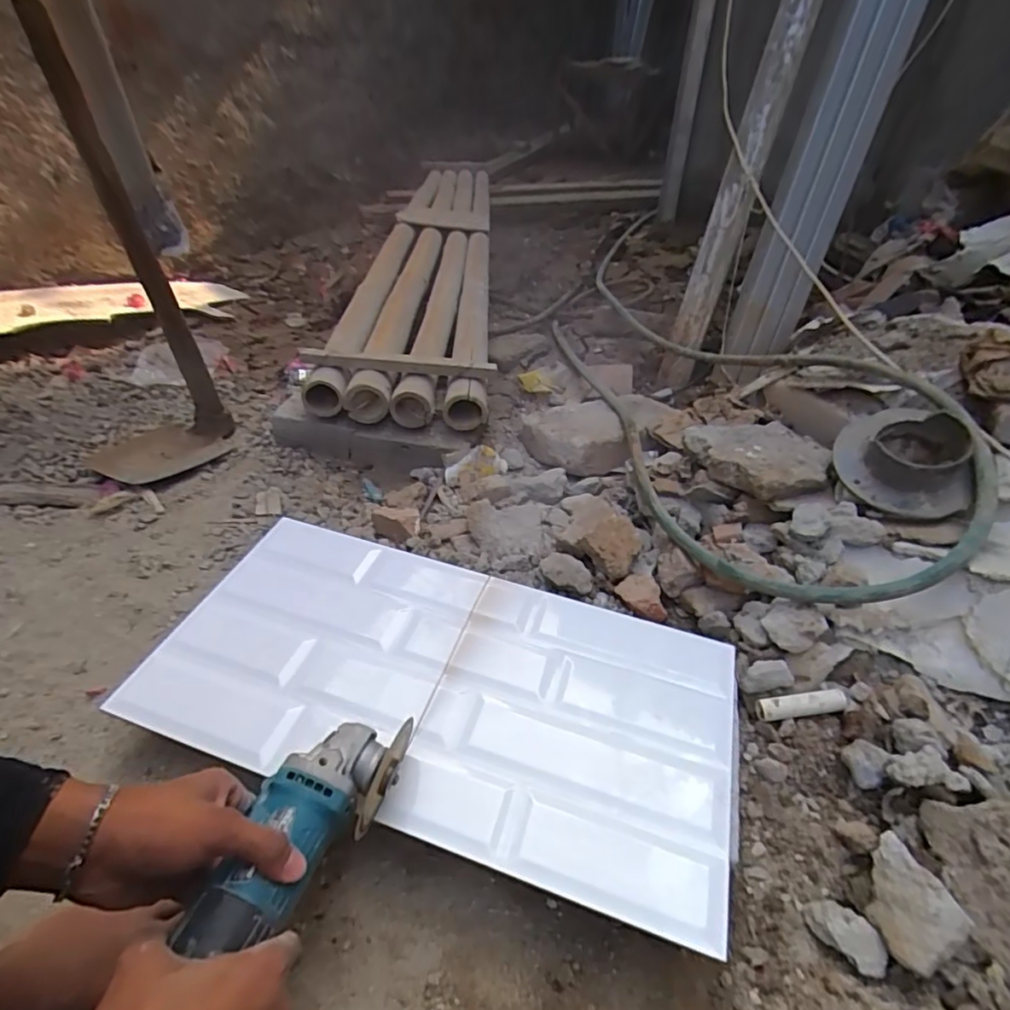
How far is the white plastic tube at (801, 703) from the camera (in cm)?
60.6
